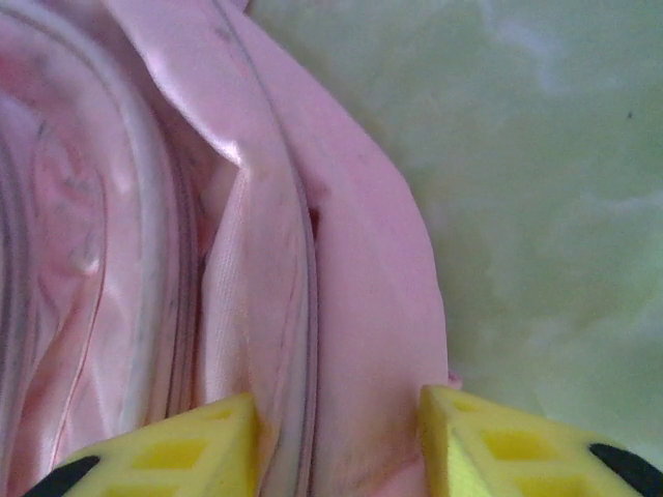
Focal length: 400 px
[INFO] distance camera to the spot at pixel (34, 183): 4.2 inches
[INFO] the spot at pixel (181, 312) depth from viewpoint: 3.8 inches
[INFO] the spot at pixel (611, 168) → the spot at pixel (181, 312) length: 4.5 inches
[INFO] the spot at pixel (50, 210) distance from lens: 4.2 inches
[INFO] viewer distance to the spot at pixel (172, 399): 3.6 inches
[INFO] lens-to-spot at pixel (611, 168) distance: 4.1 inches
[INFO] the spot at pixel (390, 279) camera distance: 3.8 inches
